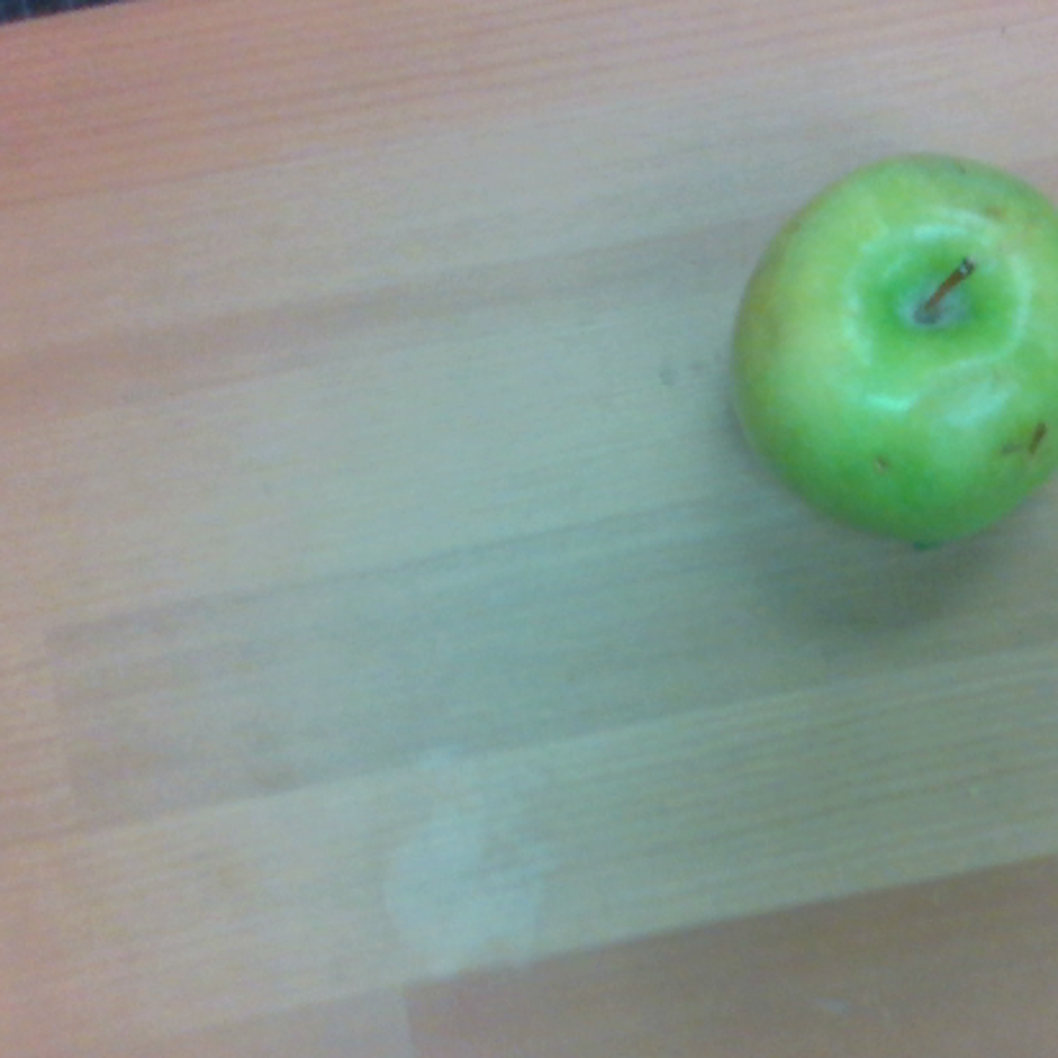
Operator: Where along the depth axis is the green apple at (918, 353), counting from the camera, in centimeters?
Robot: 26.5 cm
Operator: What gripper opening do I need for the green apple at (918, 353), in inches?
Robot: 2.6 in
